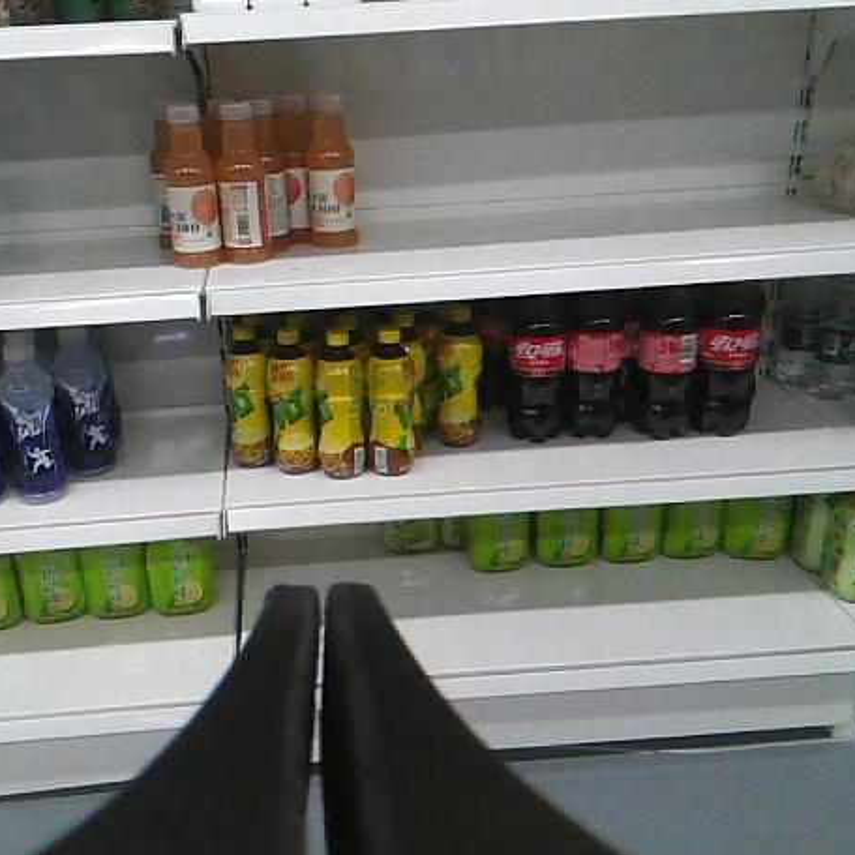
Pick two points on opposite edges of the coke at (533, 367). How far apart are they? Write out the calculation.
True size ≈ 6.2 cm
Opposite edges: (510, 366), (562, 369)
Apparent size = sqrt((562 - 510)^2 + (369 - 366)^2) = 52 px
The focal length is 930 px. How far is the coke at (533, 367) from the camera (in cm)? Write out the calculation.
Depth = focal length * true size / apparent size = 930 * 6.2 / 52 = 110.9 cm
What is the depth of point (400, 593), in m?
1.244
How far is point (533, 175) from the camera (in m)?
1.229
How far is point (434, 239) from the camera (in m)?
1.090
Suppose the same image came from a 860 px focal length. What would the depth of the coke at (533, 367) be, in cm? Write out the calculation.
Depth = focal length * true size / apparent size = 860 * 6.2 / 52 = 102.5 cm
